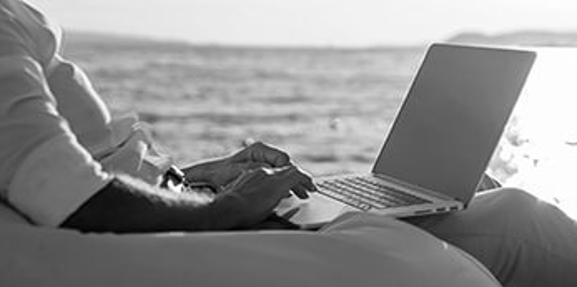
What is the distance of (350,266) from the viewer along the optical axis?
2.31m

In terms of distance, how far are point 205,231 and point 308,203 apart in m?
0.49

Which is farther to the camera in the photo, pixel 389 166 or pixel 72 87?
pixel 389 166

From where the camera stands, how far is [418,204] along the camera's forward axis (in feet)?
9.05

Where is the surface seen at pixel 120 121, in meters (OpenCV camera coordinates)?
(-0.40, -0.05, 2.75)

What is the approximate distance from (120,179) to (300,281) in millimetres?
431

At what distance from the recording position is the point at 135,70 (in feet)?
110

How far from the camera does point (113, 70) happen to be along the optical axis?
32770 mm

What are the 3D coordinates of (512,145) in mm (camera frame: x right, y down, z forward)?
(3737, 31, 18023)

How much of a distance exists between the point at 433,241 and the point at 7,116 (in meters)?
0.95

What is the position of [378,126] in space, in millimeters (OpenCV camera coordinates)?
(1397, -258, 17058)

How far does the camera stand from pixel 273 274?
2.25m

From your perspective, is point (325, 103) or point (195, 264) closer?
point (195, 264)

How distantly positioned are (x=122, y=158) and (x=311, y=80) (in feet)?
93.7

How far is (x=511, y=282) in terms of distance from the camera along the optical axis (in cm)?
279

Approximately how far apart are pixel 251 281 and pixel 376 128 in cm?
1460

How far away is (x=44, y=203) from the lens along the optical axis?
2249 mm

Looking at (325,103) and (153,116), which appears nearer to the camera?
(153,116)

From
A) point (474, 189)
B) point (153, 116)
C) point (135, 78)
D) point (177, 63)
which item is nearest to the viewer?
point (474, 189)

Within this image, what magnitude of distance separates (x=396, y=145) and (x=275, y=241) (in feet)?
3.47

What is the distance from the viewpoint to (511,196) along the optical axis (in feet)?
9.17

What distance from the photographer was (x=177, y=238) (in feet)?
7.49

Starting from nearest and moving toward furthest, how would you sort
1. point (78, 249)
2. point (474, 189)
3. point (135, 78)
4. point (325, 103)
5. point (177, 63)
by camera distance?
point (78, 249)
point (474, 189)
point (325, 103)
point (135, 78)
point (177, 63)
